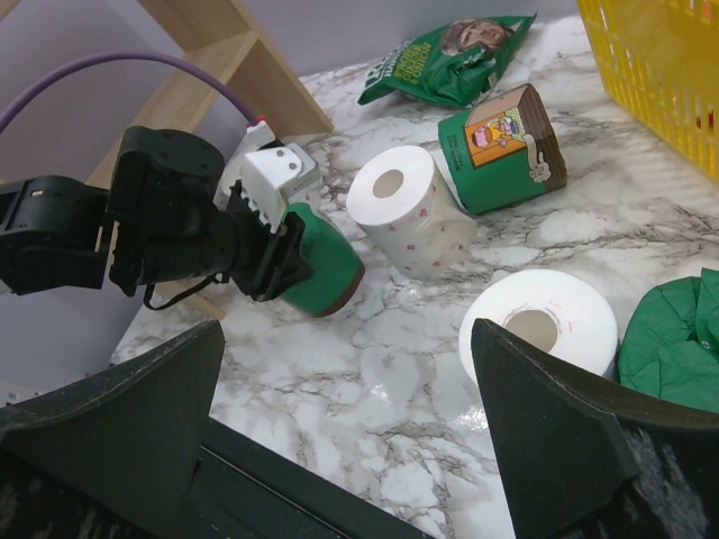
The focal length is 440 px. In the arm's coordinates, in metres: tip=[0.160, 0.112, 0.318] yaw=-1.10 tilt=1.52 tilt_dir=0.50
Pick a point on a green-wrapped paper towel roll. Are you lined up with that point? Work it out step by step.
Green-wrapped paper towel roll: at (320, 297)
Where the gripper would land, going straight down: (541, 485)
Error right in the picture: about -0.201 m
Error up in the picture: about 0.228 m
Picture right, in the arm's axes = (cos(yaw), sin(yaw)) = (cos(-1.10), sin(-1.10)) = (0.454, -0.891)
Picture up, in the arm's axes = (-sin(yaw), cos(yaw)) = (0.891, 0.454)
Move = error right * picture right + error up * picture up = -0.201 * (0.454, -0.891) + 0.228 * (0.891, 0.454) = (0.112, 0.283) m
New position = tip + move = (0.160, 0.112) + (0.112, 0.283) = (0.272, 0.395) m
Distance to move = sqrt(0.112^2 + 0.283^2) = 0.304 m
Lined up (within 0.02 m)? 0.304 >= 0.02, so no
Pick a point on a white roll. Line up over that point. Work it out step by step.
White roll: at (400, 201)
Where the gripper would land, going straight down: (541, 485)
Error right in the picture: about -0.055 m
Error up in the picture: about 0.254 m
Picture right, in the arm's axes = (cos(yaw), sin(yaw)) = (cos(-1.10), sin(-1.10)) = (0.454, -0.891)
Picture up, in the arm's axes = (-sin(yaw), cos(yaw)) = (0.891, 0.454)
Move = error right * picture right + error up * picture up = -0.055 * (0.454, -0.891) + 0.254 * (0.891, 0.454) = (0.201, 0.164) m
New position = tip + move = (0.160, 0.112) + (0.201, 0.164) = (0.361, 0.276) m
Distance to move = sqrt(0.201^2 + 0.164^2) = 0.259 m
Lined up before moving (within 0.02 m)? 0.259 >= 0.02, so no
